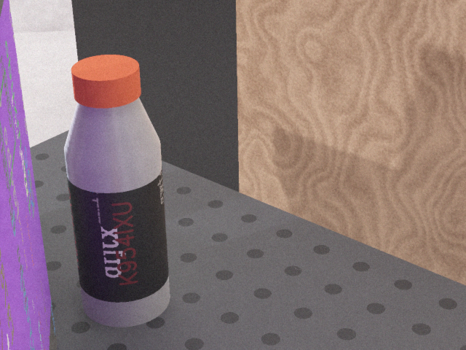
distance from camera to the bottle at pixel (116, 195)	0.42 metres
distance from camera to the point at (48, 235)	0.53 metres
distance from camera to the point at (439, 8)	0.64 metres
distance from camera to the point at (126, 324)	0.45 metres
